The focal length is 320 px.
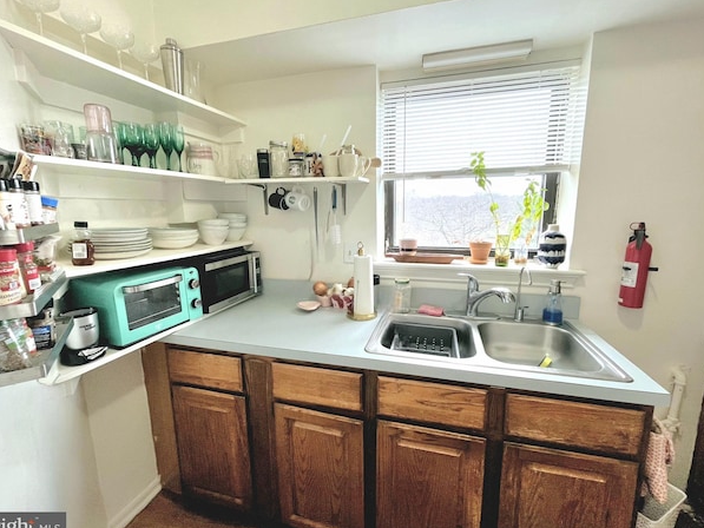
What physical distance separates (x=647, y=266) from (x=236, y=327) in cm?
185

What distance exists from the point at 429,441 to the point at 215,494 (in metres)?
1.07

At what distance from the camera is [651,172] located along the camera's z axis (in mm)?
1382

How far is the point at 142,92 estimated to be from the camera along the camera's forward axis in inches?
52.5

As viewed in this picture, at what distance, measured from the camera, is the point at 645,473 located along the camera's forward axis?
104 cm

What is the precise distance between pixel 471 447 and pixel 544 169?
52.2 inches

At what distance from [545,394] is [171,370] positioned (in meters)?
1.49

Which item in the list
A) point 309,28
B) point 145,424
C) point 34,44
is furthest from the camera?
point 145,424

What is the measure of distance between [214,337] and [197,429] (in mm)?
468

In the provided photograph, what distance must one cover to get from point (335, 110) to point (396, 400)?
1481mm

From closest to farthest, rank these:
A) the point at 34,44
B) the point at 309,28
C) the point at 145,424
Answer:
1. the point at 34,44
2. the point at 309,28
3. the point at 145,424

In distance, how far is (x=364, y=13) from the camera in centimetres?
120

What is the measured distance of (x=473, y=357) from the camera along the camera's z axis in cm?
119

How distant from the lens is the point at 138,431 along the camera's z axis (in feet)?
5.08

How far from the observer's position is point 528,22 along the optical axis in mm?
1279

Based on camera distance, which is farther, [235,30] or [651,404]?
[235,30]

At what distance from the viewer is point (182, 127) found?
1.60 metres

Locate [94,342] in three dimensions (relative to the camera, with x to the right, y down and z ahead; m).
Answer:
(-0.89, 0.27, 1.10)

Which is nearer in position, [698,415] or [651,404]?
[651,404]

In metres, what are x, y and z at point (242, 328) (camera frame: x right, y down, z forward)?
(-0.49, 0.29, 1.43)

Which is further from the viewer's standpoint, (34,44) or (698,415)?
(698,415)

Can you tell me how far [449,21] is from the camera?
126cm

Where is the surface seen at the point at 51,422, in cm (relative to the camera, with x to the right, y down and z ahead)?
(-106, 56, 113)
